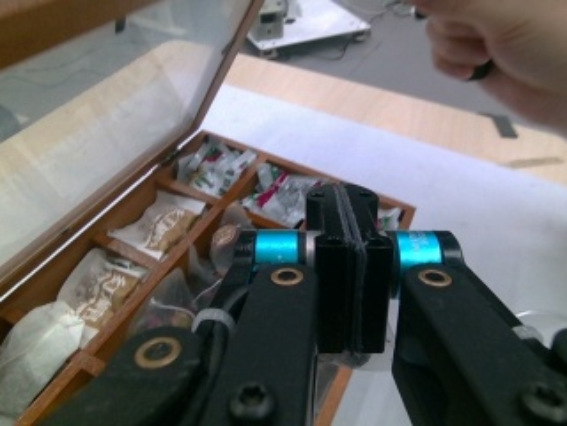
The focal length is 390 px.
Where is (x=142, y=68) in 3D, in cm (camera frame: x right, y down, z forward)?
(-6.9, -7.1, 19.2)

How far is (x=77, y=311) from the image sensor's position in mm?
233

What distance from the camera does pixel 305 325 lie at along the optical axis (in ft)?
0.202

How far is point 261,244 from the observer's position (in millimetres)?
93

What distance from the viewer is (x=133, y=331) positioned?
8.70 inches

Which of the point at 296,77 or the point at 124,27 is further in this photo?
the point at 296,77

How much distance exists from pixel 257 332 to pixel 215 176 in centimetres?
25.4

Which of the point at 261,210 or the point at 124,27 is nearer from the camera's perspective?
the point at 124,27

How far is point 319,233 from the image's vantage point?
3.70 inches

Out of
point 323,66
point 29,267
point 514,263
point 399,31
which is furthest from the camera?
point 399,31

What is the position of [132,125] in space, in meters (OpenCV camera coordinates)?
(-0.089, -0.052, 0.232)

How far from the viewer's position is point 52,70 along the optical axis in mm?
142

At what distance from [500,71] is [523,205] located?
0.173 m

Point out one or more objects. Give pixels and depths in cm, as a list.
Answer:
- tea bags (162,228): 26.8 cm

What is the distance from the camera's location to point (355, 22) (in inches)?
80.91

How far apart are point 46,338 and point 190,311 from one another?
0.244ft

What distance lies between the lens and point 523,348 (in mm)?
54

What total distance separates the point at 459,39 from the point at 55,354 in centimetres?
28.8
